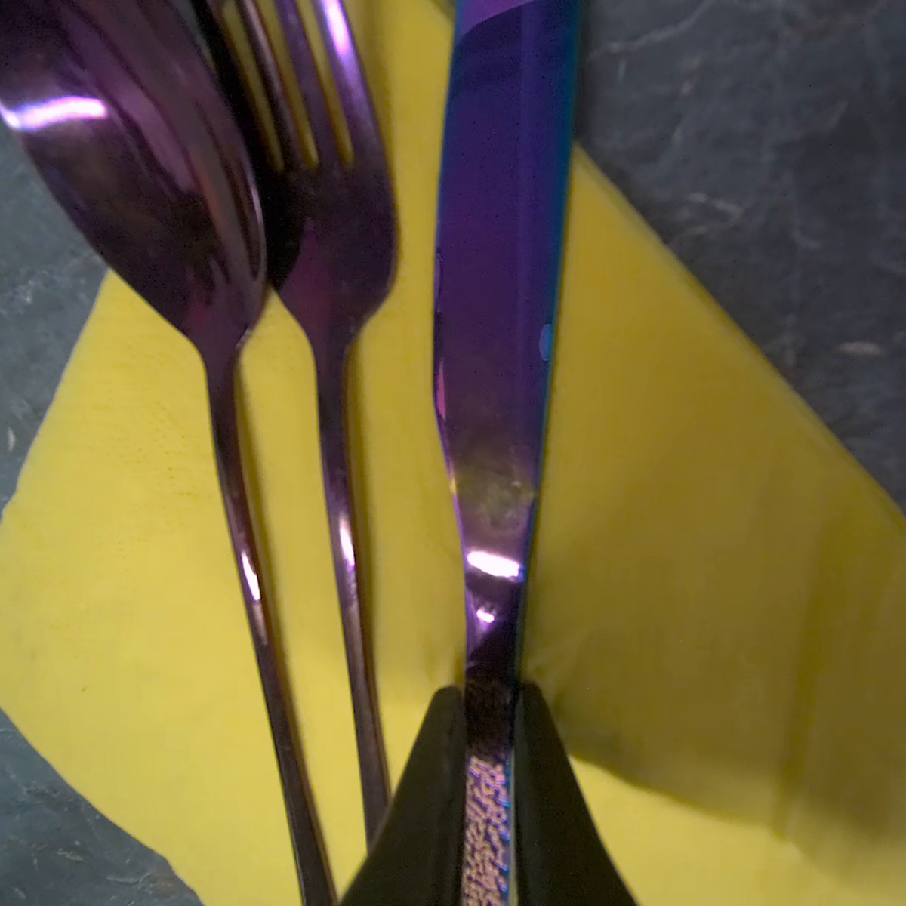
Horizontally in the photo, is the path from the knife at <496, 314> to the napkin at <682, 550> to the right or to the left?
right
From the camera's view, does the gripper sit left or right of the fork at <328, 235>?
right
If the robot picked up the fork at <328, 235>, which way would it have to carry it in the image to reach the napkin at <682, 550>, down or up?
down
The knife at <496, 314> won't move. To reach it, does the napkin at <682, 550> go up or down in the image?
up
